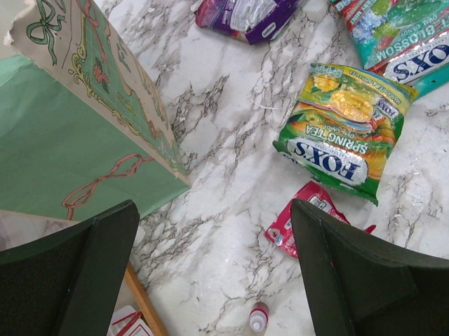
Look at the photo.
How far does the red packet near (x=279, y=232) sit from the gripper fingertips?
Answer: ~20.2cm
